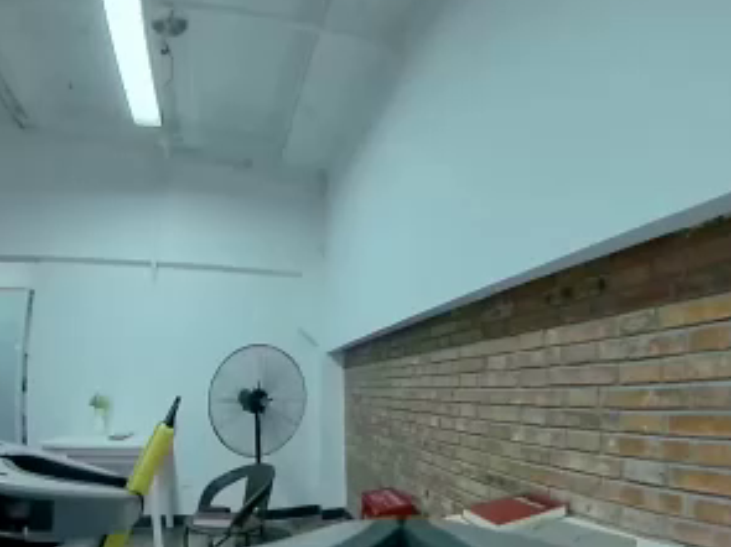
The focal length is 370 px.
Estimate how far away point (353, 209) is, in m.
2.449
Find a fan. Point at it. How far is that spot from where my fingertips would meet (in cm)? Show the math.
Where the fingertips would meet: at (389, 496), depth: about 10.7 cm
Fan: at (258, 384), depth: about 237.1 cm
Ahead = object depth - fingertip depth = 237.1 - 10.7 = 226.4 cm
Right of the fingertips: about -101.3 cm
Down from the fingertips: about 37.5 cm
Total distance = sqrt(ahead^2 + right^2 + down^2) = sqrt(226.4^2 + (-101.3)^2 + 37.5^2) = 250.8 cm
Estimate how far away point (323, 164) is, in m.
3.170
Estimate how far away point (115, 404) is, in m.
2.335
